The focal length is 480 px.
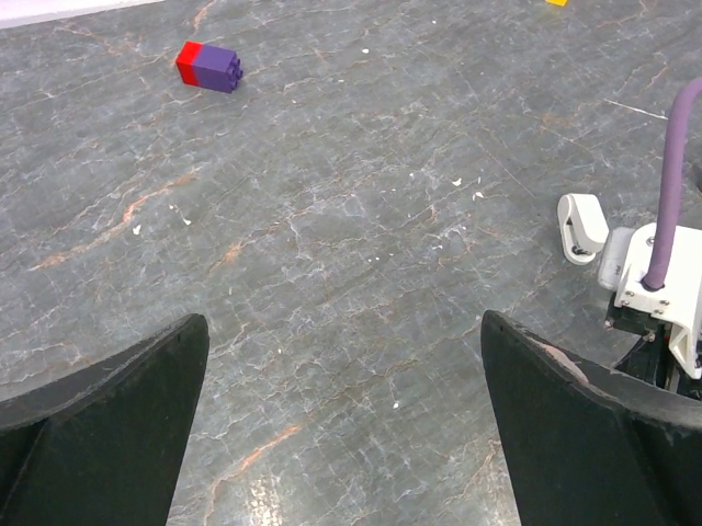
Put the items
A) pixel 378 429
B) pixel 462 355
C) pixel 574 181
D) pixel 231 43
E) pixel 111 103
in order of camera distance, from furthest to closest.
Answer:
pixel 231 43 > pixel 111 103 > pixel 574 181 > pixel 462 355 > pixel 378 429

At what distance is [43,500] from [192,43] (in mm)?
529

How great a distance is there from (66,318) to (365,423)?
27.4 centimetres

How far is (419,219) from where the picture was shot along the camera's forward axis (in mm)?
457

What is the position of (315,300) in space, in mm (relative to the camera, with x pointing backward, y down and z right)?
(-420, 33, -32)

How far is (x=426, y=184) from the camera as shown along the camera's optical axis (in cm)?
47.3

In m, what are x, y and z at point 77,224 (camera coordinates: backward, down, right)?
(-0.448, -0.037, -0.261)

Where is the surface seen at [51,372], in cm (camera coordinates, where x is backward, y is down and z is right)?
(-39.0, 9.1, -25.0)

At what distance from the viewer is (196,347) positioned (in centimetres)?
13.6

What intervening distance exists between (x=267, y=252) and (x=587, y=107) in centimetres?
38.2

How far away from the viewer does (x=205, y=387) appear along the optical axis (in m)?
0.387

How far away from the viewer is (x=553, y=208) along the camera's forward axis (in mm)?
464

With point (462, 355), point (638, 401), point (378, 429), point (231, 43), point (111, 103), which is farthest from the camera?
point (231, 43)

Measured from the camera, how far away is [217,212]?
456 mm

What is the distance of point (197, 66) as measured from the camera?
494mm

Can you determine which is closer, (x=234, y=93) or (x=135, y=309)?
(x=135, y=309)

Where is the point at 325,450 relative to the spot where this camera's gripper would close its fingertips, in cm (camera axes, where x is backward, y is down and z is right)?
(-21.9, 12.8, -1.7)

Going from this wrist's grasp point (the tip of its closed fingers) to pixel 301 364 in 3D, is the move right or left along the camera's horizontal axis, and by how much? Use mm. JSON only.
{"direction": "left", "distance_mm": 39}

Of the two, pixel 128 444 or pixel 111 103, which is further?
pixel 111 103

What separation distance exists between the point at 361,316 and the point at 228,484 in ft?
0.556

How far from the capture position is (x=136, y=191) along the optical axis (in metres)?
0.465

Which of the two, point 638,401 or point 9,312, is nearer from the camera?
point 638,401

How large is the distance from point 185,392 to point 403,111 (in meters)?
0.446

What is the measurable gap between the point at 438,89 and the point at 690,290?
1.222 feet

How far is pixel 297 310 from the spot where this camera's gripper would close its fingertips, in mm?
271

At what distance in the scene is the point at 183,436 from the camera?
0.126 meters

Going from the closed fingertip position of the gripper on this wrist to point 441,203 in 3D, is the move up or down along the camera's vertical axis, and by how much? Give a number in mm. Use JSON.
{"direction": "up", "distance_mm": 77}
